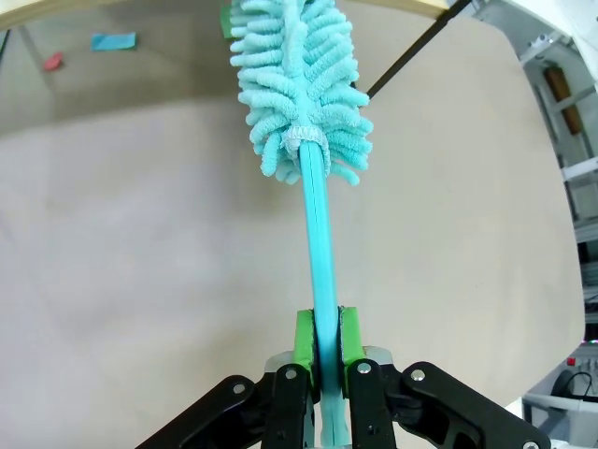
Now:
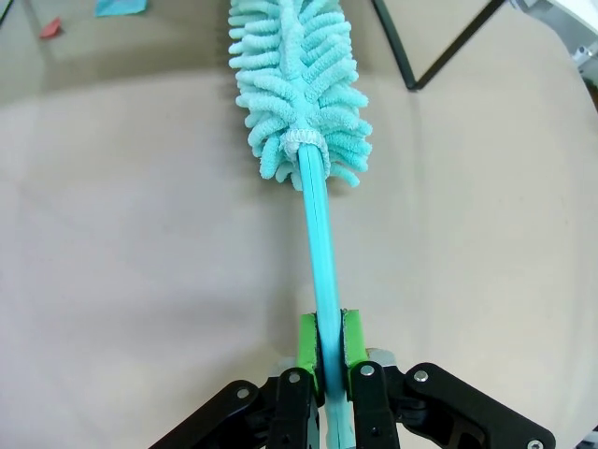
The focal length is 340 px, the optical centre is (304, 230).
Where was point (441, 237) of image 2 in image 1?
[383, 226]
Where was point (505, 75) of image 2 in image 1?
[448, 82]
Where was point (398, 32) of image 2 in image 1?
hidden
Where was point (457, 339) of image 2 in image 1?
[399, 306]
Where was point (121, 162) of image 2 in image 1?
[131, 179]
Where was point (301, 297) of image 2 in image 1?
[275, 277]
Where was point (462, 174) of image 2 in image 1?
[401, 174]
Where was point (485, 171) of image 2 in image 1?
[422, 170]
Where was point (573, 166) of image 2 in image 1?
[510, 159]
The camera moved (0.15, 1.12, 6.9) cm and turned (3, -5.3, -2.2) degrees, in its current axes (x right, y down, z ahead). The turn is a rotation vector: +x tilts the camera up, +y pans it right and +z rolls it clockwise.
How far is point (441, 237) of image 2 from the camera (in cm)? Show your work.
In image 1: (383, 226)
Lens distortion: too large to triangulate
Estimated depth ≈ 24.0 cm
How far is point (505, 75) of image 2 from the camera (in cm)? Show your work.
In image 1: (448, 82)
Lens distortion: too large to triangulate
Estimated depth ≈ 31.0 cm
